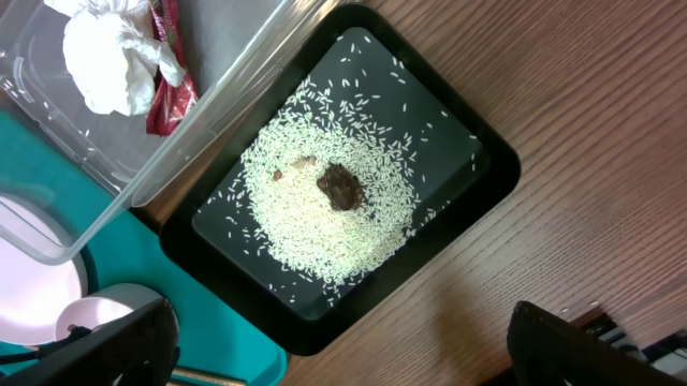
In this photo, of the spot at column 617, row 91 and the spot at column 317, row 364, the one closer to the camera is the spot at column 617, row 91.
Of the spot at column 136, row 47 and the spot at column 593, row 269, the more remote from the camera is the spot at column 593, row 269.
Of the pair the spot at column 139, row 352 and the spot at column 283, row 329, the one farther out is the spot at column 283, row 329.
The actual distance between the spot at column 139, row 352 and the spot at column 317, row 364 is close to 34.9 cm.
Relative to the camera, the spot at column 417, row 143 sits at a depth of 29.8 cm.
The direct distance between the spot at column 417, row 143 and the spot at column 283, row 329 works out to 22.5 cm.
Between the spot at column 136, row 47 and the spot at column 593, row 269, the distance is 41.7 cm.
